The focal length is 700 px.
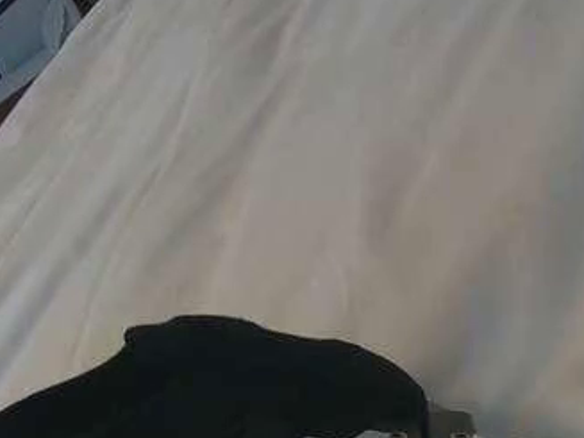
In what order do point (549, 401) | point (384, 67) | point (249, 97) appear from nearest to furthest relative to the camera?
point (549, 401)
point (384, 67)
point (249, 97)

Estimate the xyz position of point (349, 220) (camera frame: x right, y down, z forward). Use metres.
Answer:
(0.027, 0.001, 0.323)

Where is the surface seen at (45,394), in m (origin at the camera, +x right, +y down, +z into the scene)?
(-0.108, 0.078, 0.321)

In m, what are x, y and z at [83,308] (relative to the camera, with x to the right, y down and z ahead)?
(-0.124, 0.054, 0.435)

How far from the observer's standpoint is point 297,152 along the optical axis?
0.409 metres

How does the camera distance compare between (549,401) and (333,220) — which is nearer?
(549,401)

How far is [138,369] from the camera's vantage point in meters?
0.304

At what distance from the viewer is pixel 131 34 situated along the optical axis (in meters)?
1.016

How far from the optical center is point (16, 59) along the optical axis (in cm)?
360.4

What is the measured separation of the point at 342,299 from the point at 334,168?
0.320 feet

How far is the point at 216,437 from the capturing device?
0.265 m

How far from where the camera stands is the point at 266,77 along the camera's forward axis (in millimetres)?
529

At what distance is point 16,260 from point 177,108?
6.96 inches

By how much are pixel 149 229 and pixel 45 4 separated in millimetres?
2796

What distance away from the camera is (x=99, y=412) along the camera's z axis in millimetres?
308

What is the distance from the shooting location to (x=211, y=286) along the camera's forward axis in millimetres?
364

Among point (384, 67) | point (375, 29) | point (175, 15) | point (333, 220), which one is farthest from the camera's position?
point (175, 15)

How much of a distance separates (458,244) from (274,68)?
0.990 feet

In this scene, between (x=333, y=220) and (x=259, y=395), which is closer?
(x=259, y=395)

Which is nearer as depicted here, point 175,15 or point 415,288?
point 415,288

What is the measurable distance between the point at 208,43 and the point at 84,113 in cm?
28.1

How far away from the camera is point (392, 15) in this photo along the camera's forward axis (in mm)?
459

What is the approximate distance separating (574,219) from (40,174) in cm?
61.7
